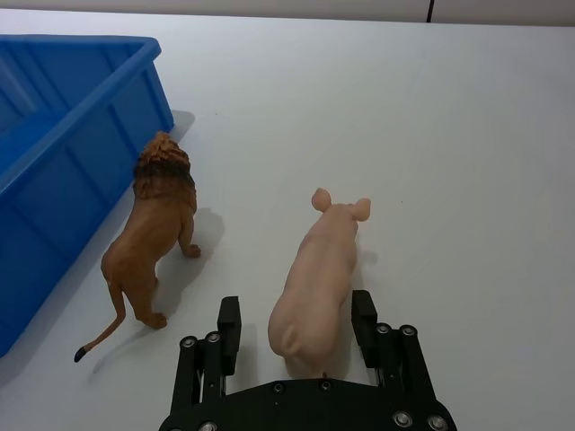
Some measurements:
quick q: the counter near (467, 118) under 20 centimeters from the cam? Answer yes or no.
no
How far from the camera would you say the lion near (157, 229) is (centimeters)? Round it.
Looks like 18 centimeters.
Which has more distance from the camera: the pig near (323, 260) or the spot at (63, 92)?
It's the spot at (63, 92).
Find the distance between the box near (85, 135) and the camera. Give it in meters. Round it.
I'd say 0.22 meters.
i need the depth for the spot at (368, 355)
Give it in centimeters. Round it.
Somewhere near 15 centimeters.
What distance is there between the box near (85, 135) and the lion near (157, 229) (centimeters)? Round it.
That's roughly 9 centimeters.
